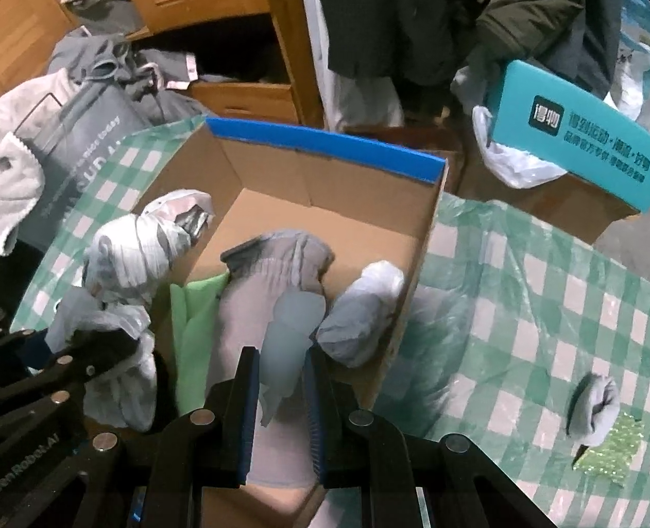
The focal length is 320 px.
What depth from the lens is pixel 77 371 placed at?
93mm

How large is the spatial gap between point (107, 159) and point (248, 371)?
563 millimetres

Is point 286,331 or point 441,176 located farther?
point 441,176

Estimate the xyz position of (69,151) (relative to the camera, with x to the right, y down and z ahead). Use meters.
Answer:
(-0.425, -0.203, 0.386)

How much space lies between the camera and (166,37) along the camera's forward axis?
71.0cm

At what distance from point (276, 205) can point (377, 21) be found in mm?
347

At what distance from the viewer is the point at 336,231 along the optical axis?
322mm

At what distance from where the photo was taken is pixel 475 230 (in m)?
0.29

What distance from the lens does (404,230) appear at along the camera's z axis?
30.1 centimetres

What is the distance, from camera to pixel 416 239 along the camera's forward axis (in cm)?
30.3

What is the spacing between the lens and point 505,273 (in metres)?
0.27

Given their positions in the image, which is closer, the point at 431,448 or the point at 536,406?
the point at 431,448

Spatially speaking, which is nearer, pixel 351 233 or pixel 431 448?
pixel 431 448

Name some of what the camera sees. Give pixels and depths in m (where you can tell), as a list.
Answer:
- grey garment (270,274): 0.245 m
- teal box (578,135)
- rolled grey sock (595,403)
- green cloth (195,327): 0.271 m
- green sparkly packet (609,450)

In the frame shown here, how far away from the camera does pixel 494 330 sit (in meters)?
0.25

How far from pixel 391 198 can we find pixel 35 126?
0.66 metres

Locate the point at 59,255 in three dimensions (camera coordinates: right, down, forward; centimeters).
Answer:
(-40.5, -1.9, 36.4)

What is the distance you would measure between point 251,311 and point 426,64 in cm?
46.9
